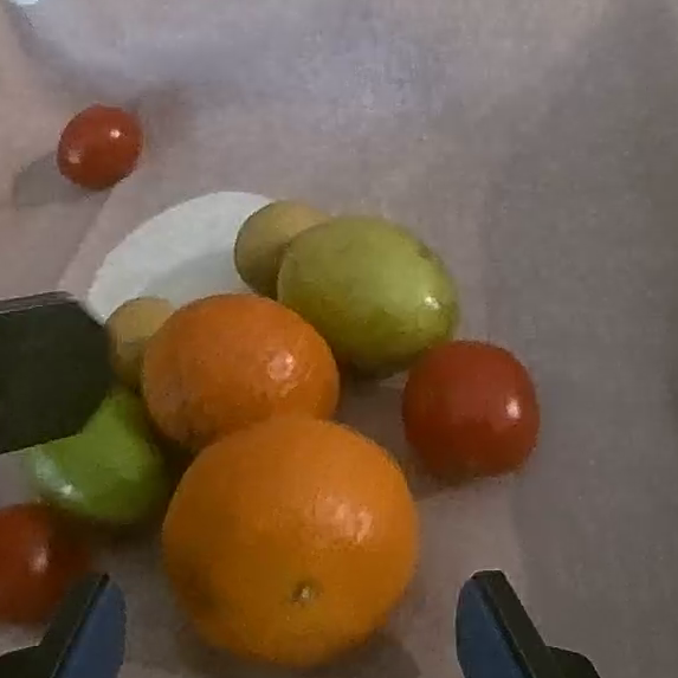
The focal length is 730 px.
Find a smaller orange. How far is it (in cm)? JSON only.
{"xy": [241, 368], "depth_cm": 14.2}
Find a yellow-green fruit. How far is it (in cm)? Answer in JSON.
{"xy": [368, 294], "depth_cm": 15.4}
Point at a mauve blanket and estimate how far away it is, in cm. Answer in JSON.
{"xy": [531, 84], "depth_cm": 20.8}
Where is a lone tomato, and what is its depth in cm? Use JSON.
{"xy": [99, 146], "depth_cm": 24.6}
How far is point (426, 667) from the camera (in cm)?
12.5
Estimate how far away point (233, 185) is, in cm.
23.7
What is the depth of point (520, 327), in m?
0.170
